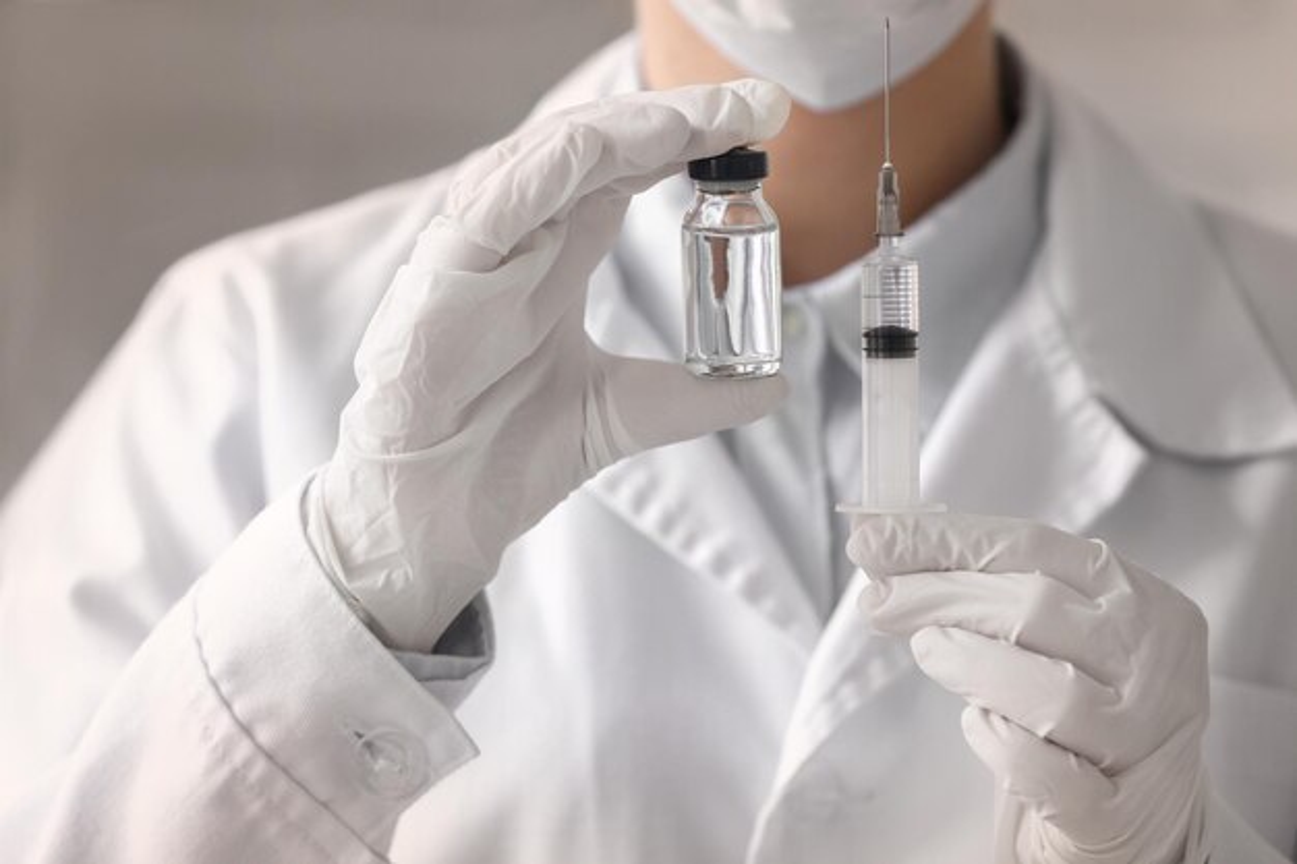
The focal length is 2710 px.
- Find the distance between the syringe and the camera. Measure in inches.
- 26.6 in
- Depth reading at the glass vial in inches?
- 27.6 in
- I'd like to know the distance between the coat cuff at (324, 680) and the glass vial at (732, 270). Measure in inches.
- 5.8 in
- distance camera the coat cuff
Measure in inches.
- 27.2 in
- What is the distance between the camera and the black vial cap at (732, 166) in inches?
- 26.3 in
- Can you tell me which is farther away, point (1262, 270) or the white latex glove at (516, 359)?
- Point (1262, 270)
- How far is it from the syringe at (889, 347) over to point (1003, 199) in inches?
- 6.7 in
